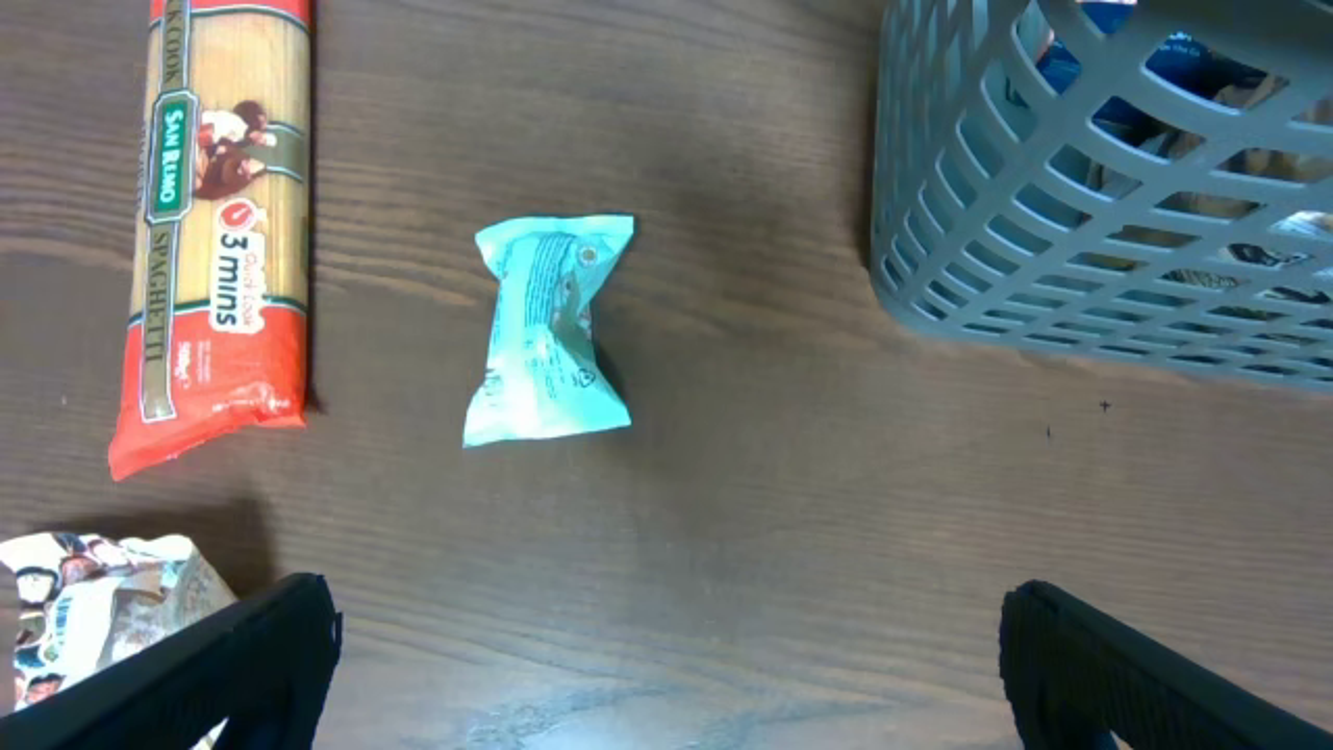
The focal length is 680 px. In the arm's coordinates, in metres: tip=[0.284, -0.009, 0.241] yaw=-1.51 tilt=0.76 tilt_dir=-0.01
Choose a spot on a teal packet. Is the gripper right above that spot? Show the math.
Teal packet: at (544, 396)
Going straight down, the gripper lands at: (636, 593)
Gap right in the picture ≈ -0.046 m
Gap up in the picture ≈ 0.089 m
Picture right, in the arm's axes = (cos(yaw), sin(yaw)) = (cos(-1.51), sin(-1.51)) = (0.061, -0.998)
Picture up, in the arm's axes = (-sin(yaw), cos(yaw)) = (0.998, 0.061)
Move = gap right * picture right + gap up * picture up = -0.046 * (0.061, -0.998) + 0.089 * (0.998, 0.061) = (0.086, 0.051) m
New position = tip + move = (0.284, -0.009) + (0.086, 0.051) = (0.370, 0.042) m
Distance to move = sqrt(0.086^2 + 0.051^2) = 0.100 m
Lined up (within 0.02 m)? 0.100 >= 0.02, so no
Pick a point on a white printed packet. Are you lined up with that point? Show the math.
White printed packet: at (113, 594)
Going straight down, the gripper lands at: (636, 593)
Gap right in the picture ≈ -0.227 m
Gap up in the picture ≈ -0.002 m
Picture right, in the arm's axes = (cos(yaw), sin(yaw)) = (cos(-1.51), sin(-1.51)) = (0.061, -0.998)
Picture up, in the arm's axes = (-sin(yaw), cos(yaw)) = (0.998, 0.061)
Move = gap right * picture right + gap up * picture up = -0.227 * (0.061, -0.998) + (-0.002) * (0.998, 0.061) = (-0.016, 0.226) m
New position = tip + move = (0.284, -0.009) + (-0.016, 0.226) = (0.268, 0.217) m
Distance to move = sqrt((-0.016)^2 + 0.226^2) = 0.227 m
Lined up (within 0.02 m)? 0.227 >= 0.02, so no
